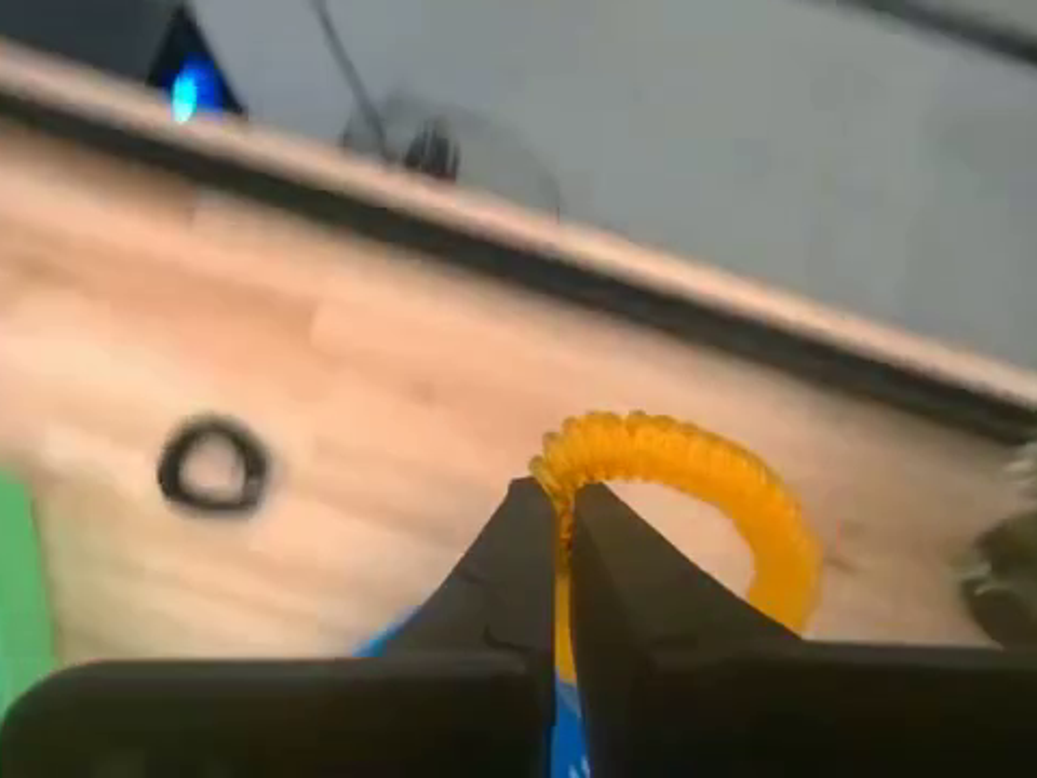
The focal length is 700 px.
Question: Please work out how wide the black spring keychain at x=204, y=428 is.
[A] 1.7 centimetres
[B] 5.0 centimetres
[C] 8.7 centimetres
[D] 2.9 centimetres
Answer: [B] 5.0 centimetres

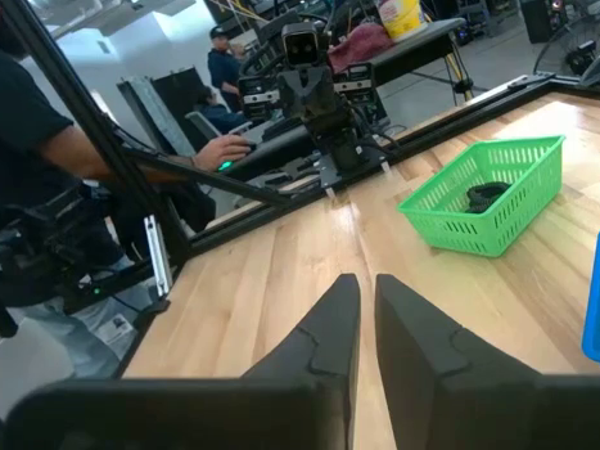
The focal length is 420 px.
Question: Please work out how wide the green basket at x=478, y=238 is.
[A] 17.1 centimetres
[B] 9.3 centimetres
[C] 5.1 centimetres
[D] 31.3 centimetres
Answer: [A] 17.1 centimetres

